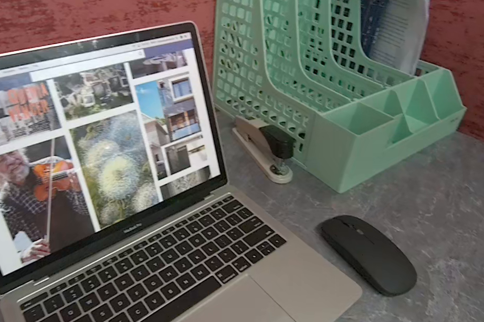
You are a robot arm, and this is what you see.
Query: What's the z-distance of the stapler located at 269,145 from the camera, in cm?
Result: 51.3 cm.
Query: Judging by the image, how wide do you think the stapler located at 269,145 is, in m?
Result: 0.099 m.
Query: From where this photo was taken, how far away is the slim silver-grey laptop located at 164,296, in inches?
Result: 14.2 in.
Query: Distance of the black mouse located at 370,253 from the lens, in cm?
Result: 39.5 cm.
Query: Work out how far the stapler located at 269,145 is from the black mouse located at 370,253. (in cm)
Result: 19.4 cm.
